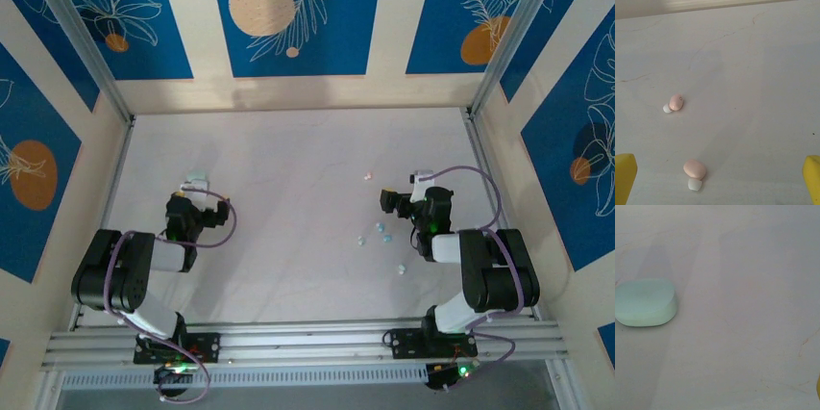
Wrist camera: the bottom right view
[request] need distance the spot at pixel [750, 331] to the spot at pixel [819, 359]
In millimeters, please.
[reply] 54 millimeters.
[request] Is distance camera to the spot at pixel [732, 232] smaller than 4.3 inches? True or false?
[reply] False.
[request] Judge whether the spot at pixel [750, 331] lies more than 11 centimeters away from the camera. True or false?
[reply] True.
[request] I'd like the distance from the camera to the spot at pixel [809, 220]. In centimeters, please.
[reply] 27.5 centimeters.
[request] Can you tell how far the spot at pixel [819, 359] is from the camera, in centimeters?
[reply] 16.2 centimeters.
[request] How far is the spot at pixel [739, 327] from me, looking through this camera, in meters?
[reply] 0.183 meters.
